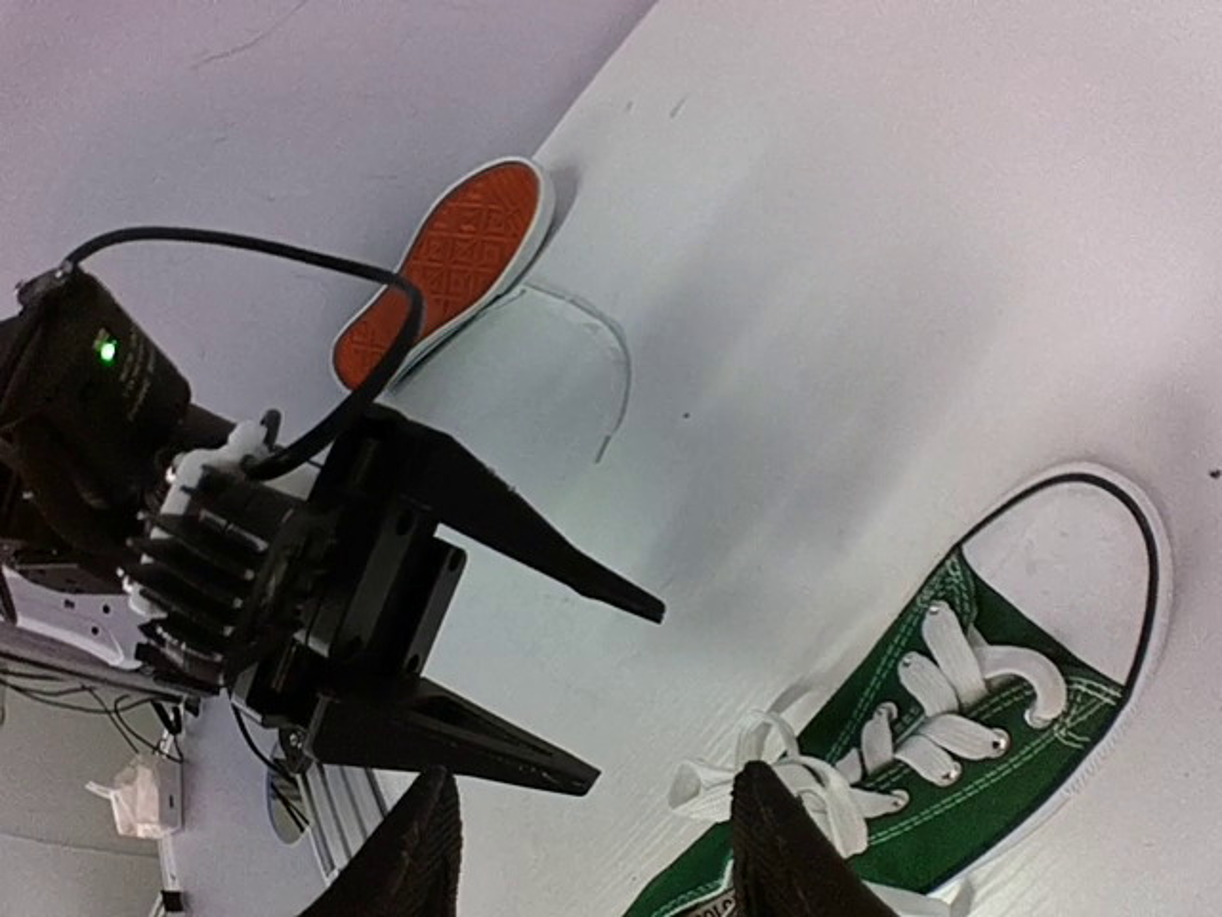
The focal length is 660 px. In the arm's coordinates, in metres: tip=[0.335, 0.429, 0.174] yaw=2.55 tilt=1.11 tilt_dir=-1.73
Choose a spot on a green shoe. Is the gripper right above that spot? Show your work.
Green shoe: pixel (986, 705)
Where the gripper would land: (837, 770)
Offset right in the picture ≈ 0.041 m
Offset up in the picture ≈ 0.013 m
Picture right, in the arm's axes = (cos(yaw), sin(yaw)) = (cos(2.55), sin(2.55)) = (-0.830, 0.558)
Picture up, in the arm's axes = (-sin(yaw), cos(yaw)) = (-0.558, -0.830)
Move = offset right × picture right + offset up × picture up = 0.041 × (-0.830, 0.558) + 0.013 × (-0.558, -0.830) = (-0.041, 0.012) m
Target = tip + move = (0.335, 0.429) + (-0.041, 0.012) = (0.294, 0.441) m
Length of the move = √((-0.041)² + 0.012²) = 0.043 m
Lined up (within 0.02 m)? 0.043 ≥ 0.02, so no
